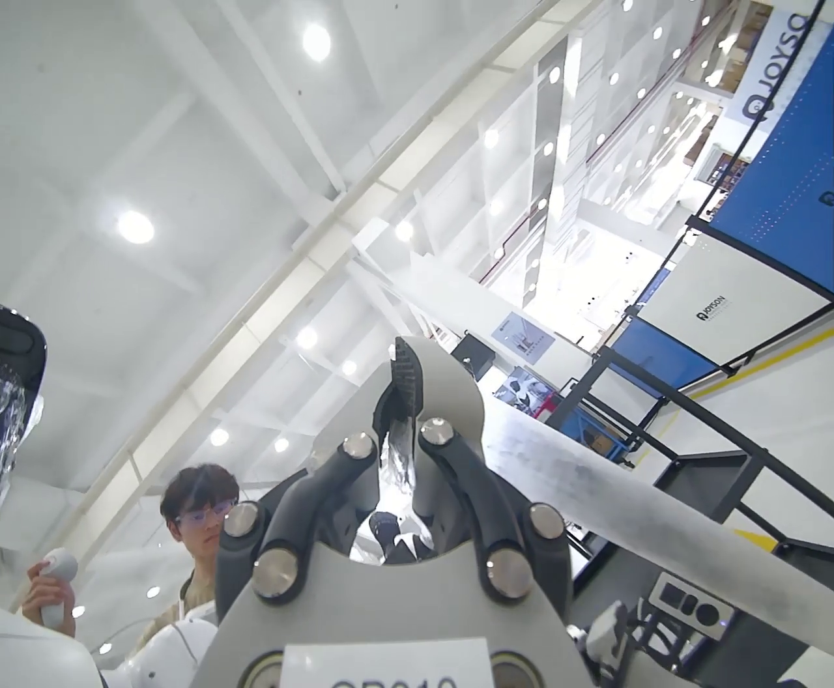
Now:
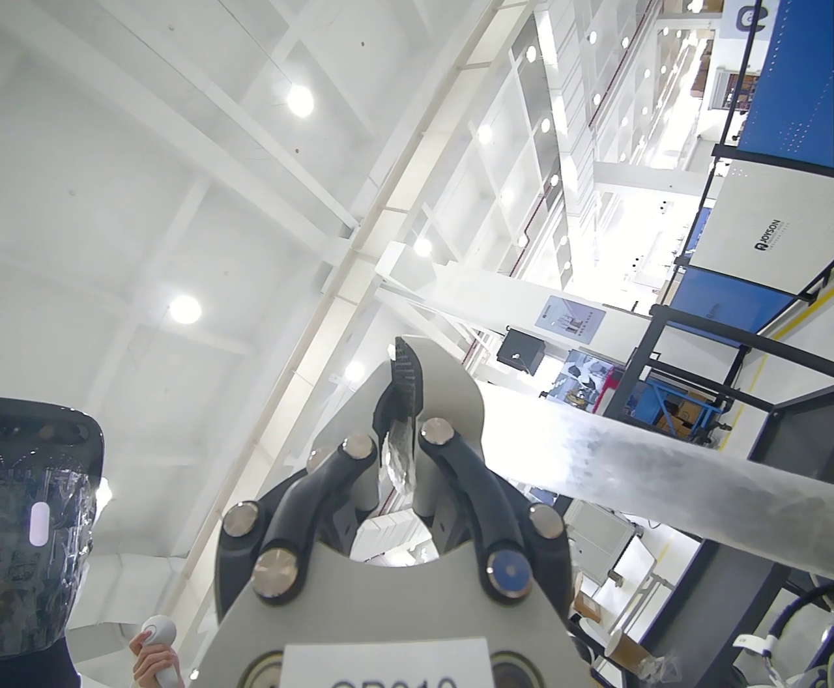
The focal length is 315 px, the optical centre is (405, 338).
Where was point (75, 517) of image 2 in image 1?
[4, 432]
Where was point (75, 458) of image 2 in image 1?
[13, 369]
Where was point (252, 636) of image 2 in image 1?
on the gripper
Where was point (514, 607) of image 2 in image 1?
on the gripper
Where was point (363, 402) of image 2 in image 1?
moved
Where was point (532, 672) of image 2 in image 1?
on the gripper
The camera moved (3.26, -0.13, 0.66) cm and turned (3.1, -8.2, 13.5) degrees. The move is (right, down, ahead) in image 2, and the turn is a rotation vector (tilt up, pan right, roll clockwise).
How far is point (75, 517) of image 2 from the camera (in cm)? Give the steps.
Match in image 1: (4, 432)
Lens distortion: too large to triangulate
Depth by eye ≈ 26.2 cm
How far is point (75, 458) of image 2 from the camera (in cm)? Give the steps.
Match in image 1: (13, 369)
Lens distortion: too large to triangulate
Depth by eye ≈ 27.5 cm
